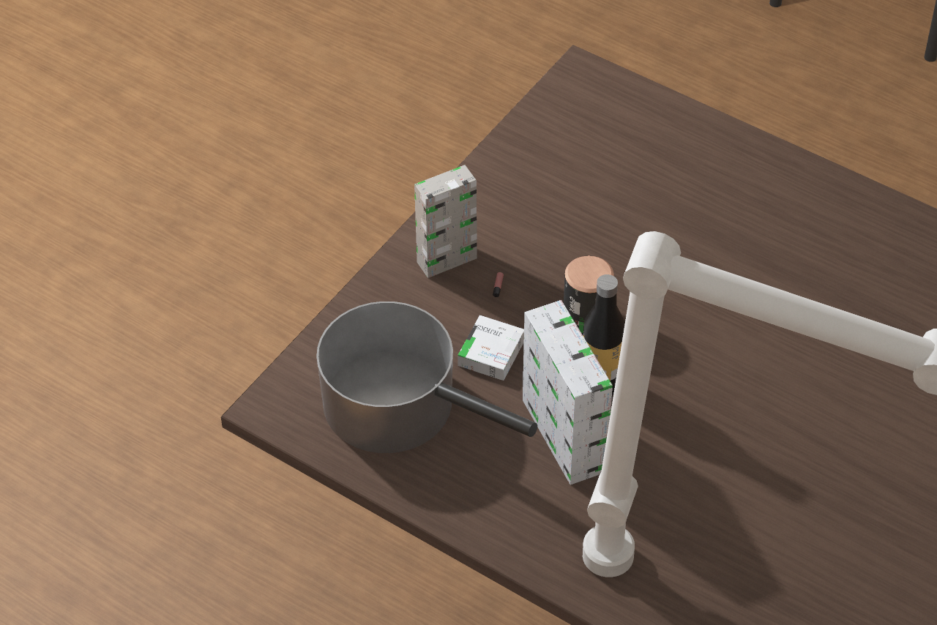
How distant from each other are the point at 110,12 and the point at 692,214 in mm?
1995

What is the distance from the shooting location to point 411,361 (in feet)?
10.936

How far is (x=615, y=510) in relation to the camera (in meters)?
2.962

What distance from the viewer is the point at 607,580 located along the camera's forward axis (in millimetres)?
3079

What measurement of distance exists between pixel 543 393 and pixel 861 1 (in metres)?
2.214

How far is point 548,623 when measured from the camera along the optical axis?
3970mm

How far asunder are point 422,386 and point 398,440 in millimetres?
128

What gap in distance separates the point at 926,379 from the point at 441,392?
2.591 feet

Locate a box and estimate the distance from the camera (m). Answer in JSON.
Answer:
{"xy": [491, 347], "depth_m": 3.320}

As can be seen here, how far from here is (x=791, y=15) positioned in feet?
16.484

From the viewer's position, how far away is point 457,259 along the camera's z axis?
135.81 inches

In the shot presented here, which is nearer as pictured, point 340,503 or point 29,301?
point 340,503

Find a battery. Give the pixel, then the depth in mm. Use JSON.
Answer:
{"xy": [498, 285], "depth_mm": 3424}

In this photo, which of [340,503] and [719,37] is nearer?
[340,503]

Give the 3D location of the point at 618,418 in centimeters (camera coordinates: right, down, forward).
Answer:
(19.4, 13.7, 282.4)

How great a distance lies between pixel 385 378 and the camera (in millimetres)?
3312

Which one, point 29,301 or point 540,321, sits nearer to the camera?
point 540,321

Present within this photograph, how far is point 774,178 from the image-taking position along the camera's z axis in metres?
3.585

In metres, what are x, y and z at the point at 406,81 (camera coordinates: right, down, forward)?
(-0.138, -0.516, 4.889)
